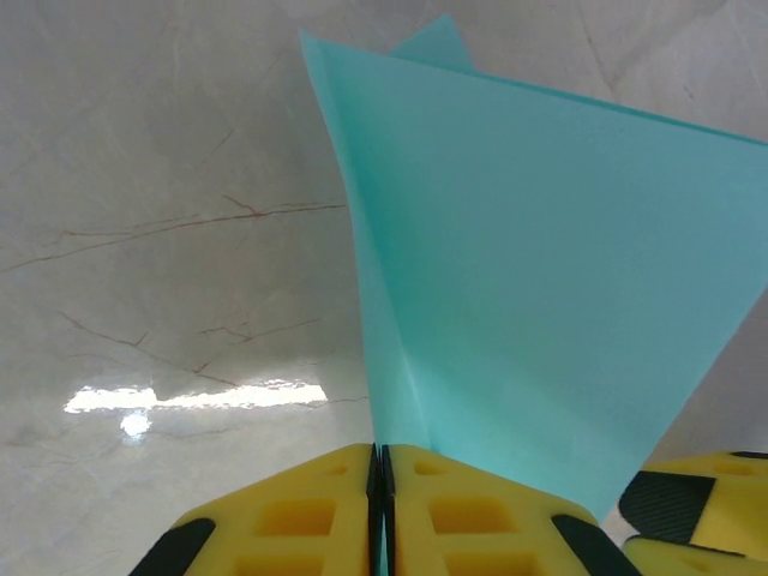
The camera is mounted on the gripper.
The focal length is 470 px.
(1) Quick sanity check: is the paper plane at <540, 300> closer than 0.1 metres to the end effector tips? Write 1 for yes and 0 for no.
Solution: 1
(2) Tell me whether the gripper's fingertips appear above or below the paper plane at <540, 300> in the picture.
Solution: below
